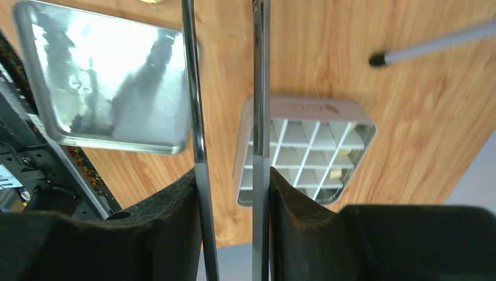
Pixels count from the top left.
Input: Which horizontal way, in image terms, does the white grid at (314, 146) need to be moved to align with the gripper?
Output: left
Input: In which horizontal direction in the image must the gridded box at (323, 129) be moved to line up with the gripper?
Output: left
